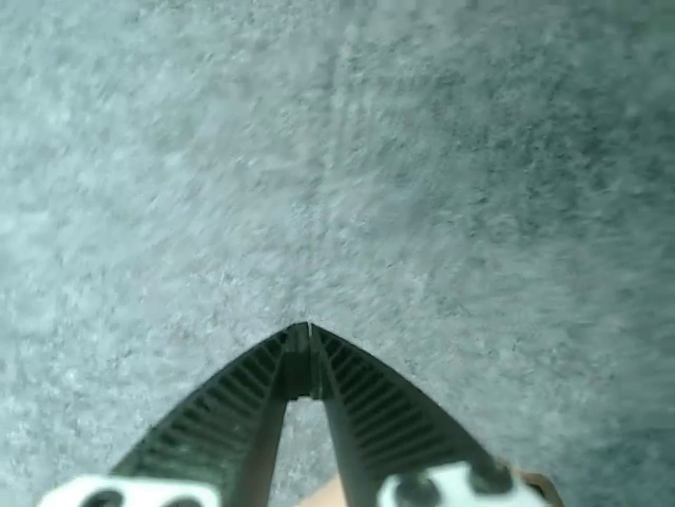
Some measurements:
Quick one: the spot at pixel (436,62) nearer the lens than the spot at pixel (19,480)? (Y/N)

Y

The spot at pixel (420,17) — depth?

around 17.2 cm

The spot at pixel (436,62) to the spot at pixel (649,183), how far?

around 9.1 cm

Estimate the camera's range to the spot at pixel (615,133).

around 17.5 cm

Check whether the distance from the camera to the spot at pixel (198,64) is below 40 cm. (Y/N)

Y

How far does the spot at pixel (625,382) lie from the point of view of this shot?

around 19.4 cm

What's the distance to the spot at pixel (649,183) from the camera position?

around 17.8 cm

